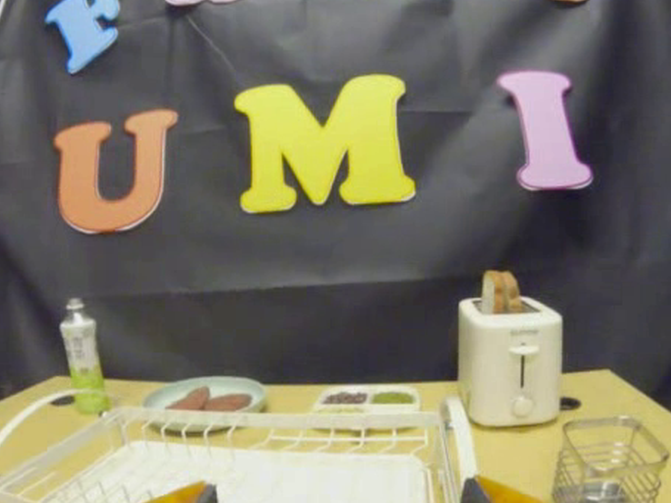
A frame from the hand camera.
For this image, determine the depth of the dish rack at (235,487).
(A) 0.106 m (B) 0.207 m (C) 0.404 m

C

the depth at the basket at (606,477)?
(A) 0.521 m (B) 0.252 m

B

What's the camera's distance to the point at (437,99)?
(A) 0.924 m (B) 1.893 m

A

Calculate the distance from the dish rack at (235,487) to the basket at (606,477).
(A) 0.585 m (B) 0.339 m

B

Could you figure out which of the point at (9,40) and the point at (152,399) is farther away?
(A) the point at (152,399) (B) the point at (9,40)

B

